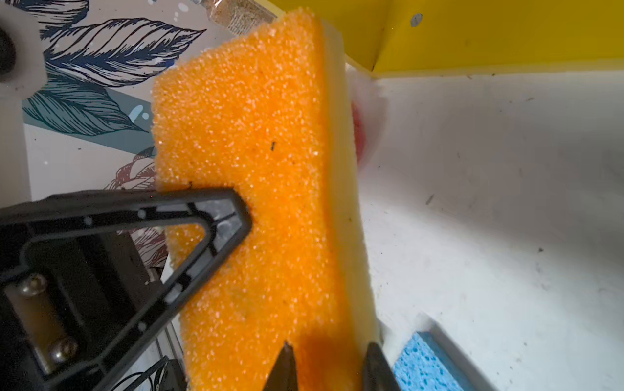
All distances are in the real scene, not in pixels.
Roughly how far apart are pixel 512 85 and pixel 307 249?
164 millimetres

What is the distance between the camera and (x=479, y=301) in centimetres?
18.0

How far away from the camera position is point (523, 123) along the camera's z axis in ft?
0.577

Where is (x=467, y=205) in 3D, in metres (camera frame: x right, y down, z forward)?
(0.094, 0.005, 0.193)

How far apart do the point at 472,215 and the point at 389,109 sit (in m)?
0.104

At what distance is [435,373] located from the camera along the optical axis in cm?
18.0

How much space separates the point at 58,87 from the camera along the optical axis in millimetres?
488

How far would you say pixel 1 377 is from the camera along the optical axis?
0.370 ft

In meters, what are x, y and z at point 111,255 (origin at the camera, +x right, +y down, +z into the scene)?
(-0.075, 0.021, 0.131)

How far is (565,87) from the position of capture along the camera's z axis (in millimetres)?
162

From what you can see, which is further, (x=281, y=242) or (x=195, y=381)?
(x=195, y=381)

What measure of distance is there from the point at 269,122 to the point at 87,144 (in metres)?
0.541

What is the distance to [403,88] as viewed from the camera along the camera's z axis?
24.7 cm

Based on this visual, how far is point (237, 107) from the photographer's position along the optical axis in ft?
0.366

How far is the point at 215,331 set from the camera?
12.4cm

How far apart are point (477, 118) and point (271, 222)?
156mm

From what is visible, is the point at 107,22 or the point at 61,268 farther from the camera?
the point at 107,22

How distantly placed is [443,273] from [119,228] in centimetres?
17.0

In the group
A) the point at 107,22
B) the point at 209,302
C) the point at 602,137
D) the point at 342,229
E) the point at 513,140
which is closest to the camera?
the point at 342,229

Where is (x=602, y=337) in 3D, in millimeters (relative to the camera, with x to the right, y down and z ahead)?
(125, 57, 139)

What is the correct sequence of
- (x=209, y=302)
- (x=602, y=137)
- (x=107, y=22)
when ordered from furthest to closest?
1. (x=107, y=22)
2. (x=602, y=137)
3. (x=209, y=302)

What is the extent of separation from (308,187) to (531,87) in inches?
6.16
